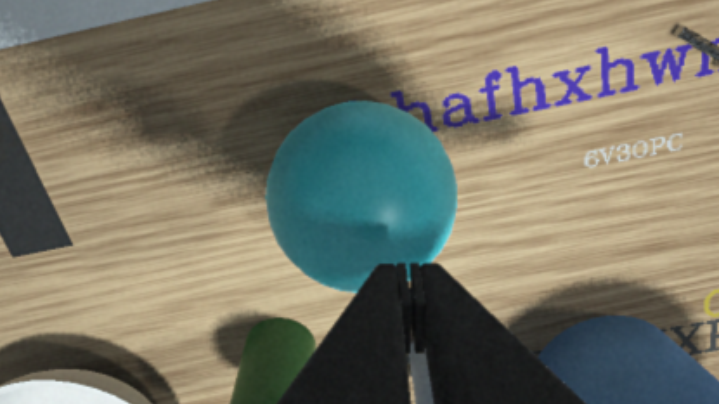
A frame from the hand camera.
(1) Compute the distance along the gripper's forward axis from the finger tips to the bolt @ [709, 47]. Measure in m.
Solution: 0.07 m.
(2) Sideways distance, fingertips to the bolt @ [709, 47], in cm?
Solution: 10 cm to the right.
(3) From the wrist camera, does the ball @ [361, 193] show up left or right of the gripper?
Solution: Left.
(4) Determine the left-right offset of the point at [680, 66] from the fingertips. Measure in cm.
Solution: 10 cm to the right.
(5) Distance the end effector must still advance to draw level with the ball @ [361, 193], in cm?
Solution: 2 cm.
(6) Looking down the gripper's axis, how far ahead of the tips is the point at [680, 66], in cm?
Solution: 8 cm.
